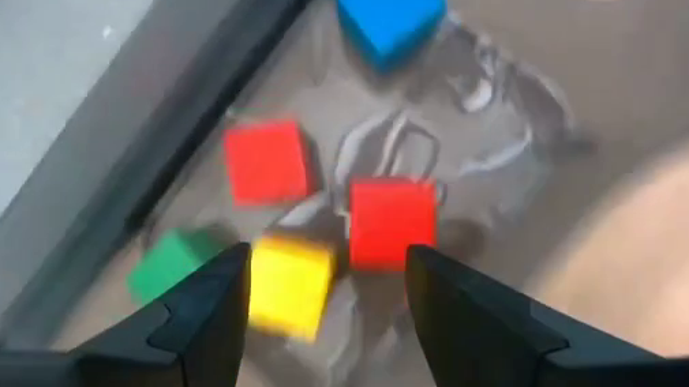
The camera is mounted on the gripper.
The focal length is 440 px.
fingers to the blue cube located at [390, 6] forward along the gripper's axis (cm) = 8
finger alignment to the blue cube located at [390, 6] (cm; count right and down as positive) = (3, -6)
